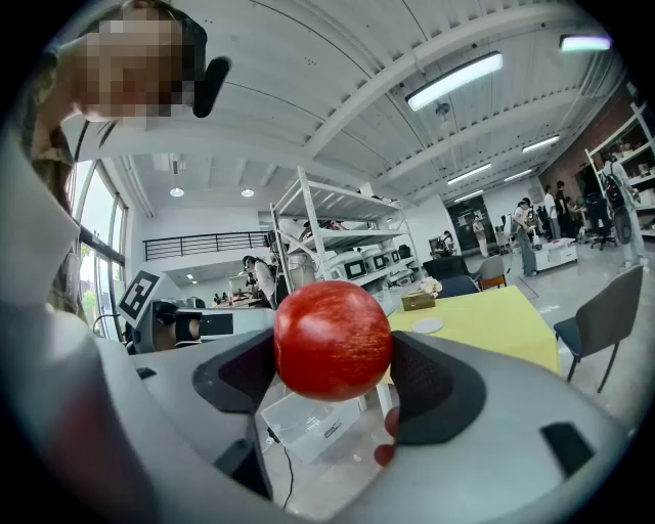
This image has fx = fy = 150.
How far back from the lens is pixel 464,313 in metres? Just the number. -> 0.6
What is the distance between the camera and pixel 456,178 in metres? Just the number. -> 3.0
How much farther than pixel 302,217 is pixel 399,165 from the camera in metres? Just the number. -> 1.1
Which is further off, pixel 308,158 or pixel 218,146? -> pixel 308,158
